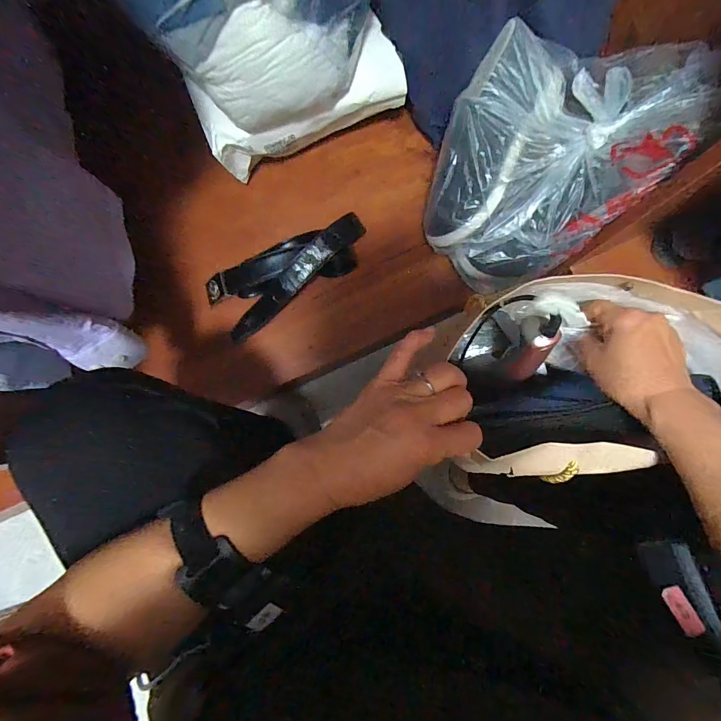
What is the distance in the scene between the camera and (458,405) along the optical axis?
260 mm

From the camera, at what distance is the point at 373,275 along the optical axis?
588mm

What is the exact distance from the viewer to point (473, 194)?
478 millimetres

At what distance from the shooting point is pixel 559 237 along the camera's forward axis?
47.8cm

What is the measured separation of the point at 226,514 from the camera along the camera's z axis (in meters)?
0.236

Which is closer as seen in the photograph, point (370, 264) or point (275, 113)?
point (275, 113)

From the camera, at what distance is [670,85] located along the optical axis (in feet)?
1.382

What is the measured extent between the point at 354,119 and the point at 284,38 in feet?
0.538

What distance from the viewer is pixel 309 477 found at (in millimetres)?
243

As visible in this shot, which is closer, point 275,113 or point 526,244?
point 275,113

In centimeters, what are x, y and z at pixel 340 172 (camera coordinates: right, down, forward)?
(-3.2, -29.5, 60.0)

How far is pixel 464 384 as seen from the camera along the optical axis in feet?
0.884

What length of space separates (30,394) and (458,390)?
0.333 meters

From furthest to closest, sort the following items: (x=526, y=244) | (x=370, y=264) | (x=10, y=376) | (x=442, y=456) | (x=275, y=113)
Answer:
(x=370, y=264) > (x=526, y=244) > (x=275, y=113) > (x=10, y=376) > (x=442, y=456)

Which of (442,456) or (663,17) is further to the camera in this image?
(663,17)

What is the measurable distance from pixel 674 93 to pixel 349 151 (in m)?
0.406

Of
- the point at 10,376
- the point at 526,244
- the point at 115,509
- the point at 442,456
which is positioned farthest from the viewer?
the point at 526,244

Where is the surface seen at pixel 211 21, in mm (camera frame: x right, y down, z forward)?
(-138, -316, 356)

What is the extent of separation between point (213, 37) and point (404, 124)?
0.326 metres

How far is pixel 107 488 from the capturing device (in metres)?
0.348

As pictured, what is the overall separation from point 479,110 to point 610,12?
23.5 cm

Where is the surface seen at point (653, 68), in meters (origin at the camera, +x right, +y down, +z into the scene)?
(0.341, -0.340, 0.445)

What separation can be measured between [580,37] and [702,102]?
18.0 centimetres
